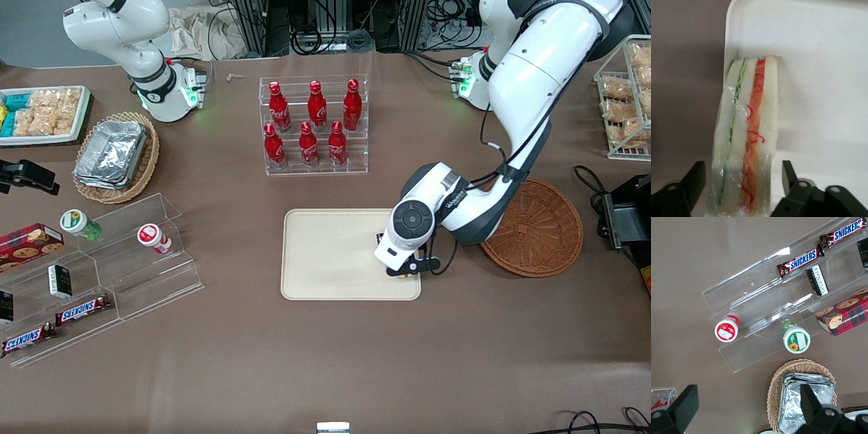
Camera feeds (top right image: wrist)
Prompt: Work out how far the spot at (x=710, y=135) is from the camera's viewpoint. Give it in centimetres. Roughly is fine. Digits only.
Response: 23

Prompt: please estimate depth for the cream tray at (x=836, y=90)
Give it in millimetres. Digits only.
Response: 184

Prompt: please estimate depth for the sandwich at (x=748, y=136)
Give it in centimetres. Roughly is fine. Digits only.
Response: 13

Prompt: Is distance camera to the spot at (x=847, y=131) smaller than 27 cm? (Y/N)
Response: Y

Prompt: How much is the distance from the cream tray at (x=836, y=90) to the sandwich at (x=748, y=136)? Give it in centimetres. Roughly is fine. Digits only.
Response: 11

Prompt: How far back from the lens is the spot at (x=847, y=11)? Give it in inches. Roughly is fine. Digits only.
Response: 6

